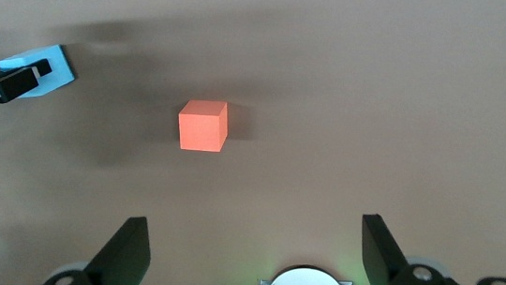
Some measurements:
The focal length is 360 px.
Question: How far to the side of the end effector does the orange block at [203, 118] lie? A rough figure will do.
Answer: 10 centimetres left, roughly.

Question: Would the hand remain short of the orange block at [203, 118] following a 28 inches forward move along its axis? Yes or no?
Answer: no

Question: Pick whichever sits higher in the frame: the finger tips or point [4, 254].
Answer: The finger tips are higher in the frame.

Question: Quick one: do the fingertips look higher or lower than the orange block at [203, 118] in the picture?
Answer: The fingertips are lower in the picture.

